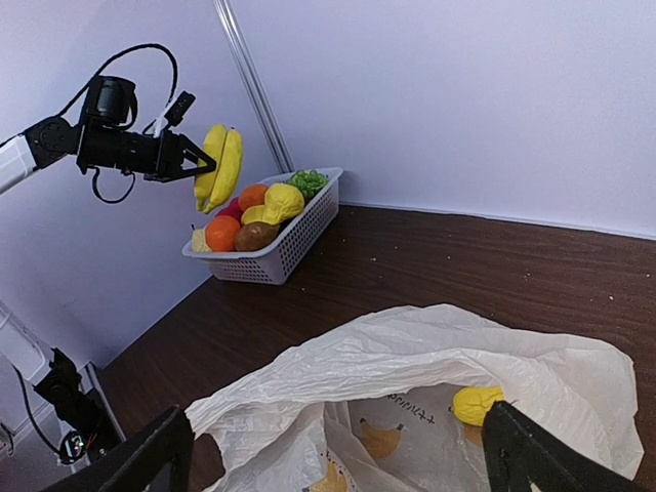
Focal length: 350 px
> I'd like to know which is nearer the camera: pixel column 147, row 295 or the bag near column 410, row 343. Answer in a sentence.
The closer one is the bag near column 410, row 343.
> I'd like to know which is nearer the camera: the basket near column 278, row 257 or the yellow fruit near column 477, row 403. Answer in a sentence.
The closer one is the yellow fruit.
> I'd like to know which is nearer the camera: pixel column 216, row 477 or pixel column 101, row 182. Answer in a sentence.
The closer one is pixel column 216, row 477.
> I'd like to know which is nearer the camera: pixel column 131, row 343 or pixel column 390, row 406. Answer in a sentence.
The closer one is pixel column 390, row 406.
> Estimate how far the basket near column 278, row 257 lies from the yellow fruit near column 477, row 403 in the physical scene. Tell me briefly.
roughly 42.1 centimetres
> Please determine how far apart pixel column 453, row 197 and the bag near column 410, row 343 are. Tell me briefly.
approx 50.5 centimetres
